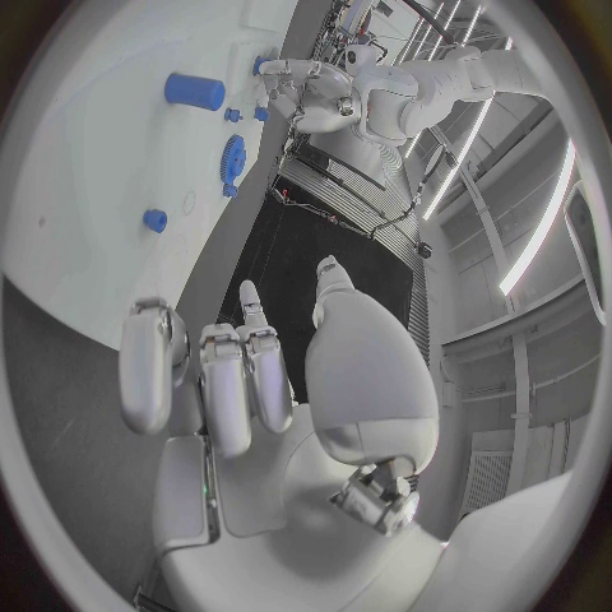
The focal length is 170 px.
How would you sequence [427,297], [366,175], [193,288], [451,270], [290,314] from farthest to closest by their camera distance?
[451,270]
[427,297]
[290,314]
[366,175]
[193,288]

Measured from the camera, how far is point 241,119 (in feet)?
0.51

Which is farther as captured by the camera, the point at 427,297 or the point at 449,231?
the point at 449,231

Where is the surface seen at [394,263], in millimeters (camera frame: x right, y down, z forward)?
(767, -282, 1264)

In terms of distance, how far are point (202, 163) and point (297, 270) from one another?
83.8 centimetres

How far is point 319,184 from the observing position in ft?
4.14

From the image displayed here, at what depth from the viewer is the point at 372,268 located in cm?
117.9

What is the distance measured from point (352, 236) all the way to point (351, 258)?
135mm

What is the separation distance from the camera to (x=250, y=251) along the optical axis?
0.90 metres

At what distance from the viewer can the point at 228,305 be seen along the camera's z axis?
831 millimetres

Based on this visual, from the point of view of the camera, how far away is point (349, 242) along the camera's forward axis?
1.13 m

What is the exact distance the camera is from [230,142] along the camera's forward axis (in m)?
0.18

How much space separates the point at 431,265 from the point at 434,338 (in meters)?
0.85

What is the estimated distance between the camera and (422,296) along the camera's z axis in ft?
5.34

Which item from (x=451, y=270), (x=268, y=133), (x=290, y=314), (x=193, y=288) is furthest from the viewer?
(x=451, y=270)

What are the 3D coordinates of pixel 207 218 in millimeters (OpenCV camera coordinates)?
(-139, -105, 222)

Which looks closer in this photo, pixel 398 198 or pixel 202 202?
pixel 202 202

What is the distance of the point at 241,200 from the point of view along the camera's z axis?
0.37 metres

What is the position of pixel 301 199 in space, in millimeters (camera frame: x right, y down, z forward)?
(6, -542, 1009)

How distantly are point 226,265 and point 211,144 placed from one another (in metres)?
0.31

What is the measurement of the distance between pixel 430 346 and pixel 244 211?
199.0 cm

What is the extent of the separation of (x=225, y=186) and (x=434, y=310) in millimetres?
2272

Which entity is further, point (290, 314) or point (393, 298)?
point (393, 298)
